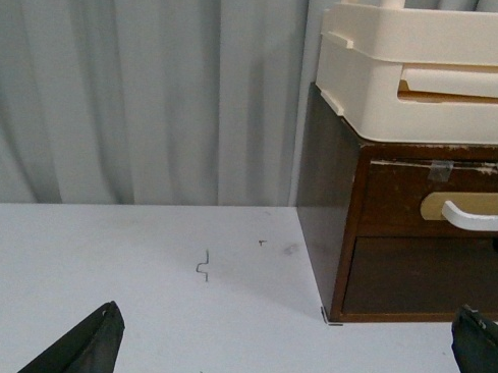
In the left-right direction, how far is the handle near 464,220 from the fingers?
=> Right 19.5 cm
How far past the fingertips, in the pointing direction, is the handle near 464,220?
=> Roughly 24.2 cm
